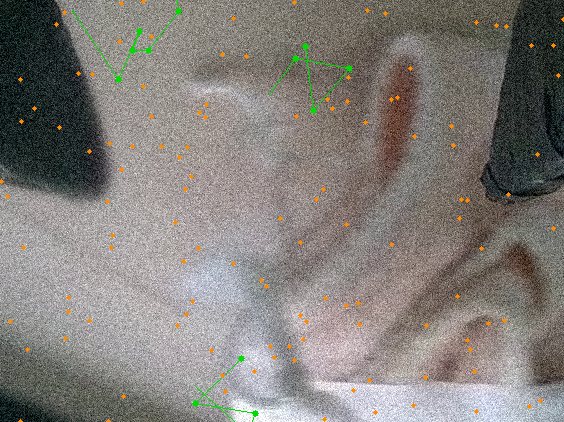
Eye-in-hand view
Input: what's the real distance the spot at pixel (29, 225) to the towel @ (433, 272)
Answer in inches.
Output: A string stretched from the spot at pixel (29, 225) to the towel @ (433, 272) would measure 7.2 inches.
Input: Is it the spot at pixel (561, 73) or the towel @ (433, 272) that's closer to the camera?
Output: Of the spot at pixel (561, 73) and the towel @ (433, 272), the lower depth value goes to the spot at pixel (561, 73).
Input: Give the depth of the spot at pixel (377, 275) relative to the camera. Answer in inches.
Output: Along the camera's viewing axis, the spot at pixel (377, 275) is 5.2 inches out.
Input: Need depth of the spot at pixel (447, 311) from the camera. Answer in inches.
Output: The picture puts the spot at pixel (447, 311) at a depth of 4.9 inches.
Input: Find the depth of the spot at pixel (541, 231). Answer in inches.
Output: Measured from the camera, the spot at pixel (541, 231) is 5.0 inches away.
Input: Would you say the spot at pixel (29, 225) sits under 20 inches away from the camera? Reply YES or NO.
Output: YES
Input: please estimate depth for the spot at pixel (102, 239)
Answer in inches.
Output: From the viewpoint of this photo, the spot at pixel (102, 239) is 9.8 inches away.
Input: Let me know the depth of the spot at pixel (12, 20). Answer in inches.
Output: From the lens, the spot at pixel (12, 20) is about 3.1 inches away.
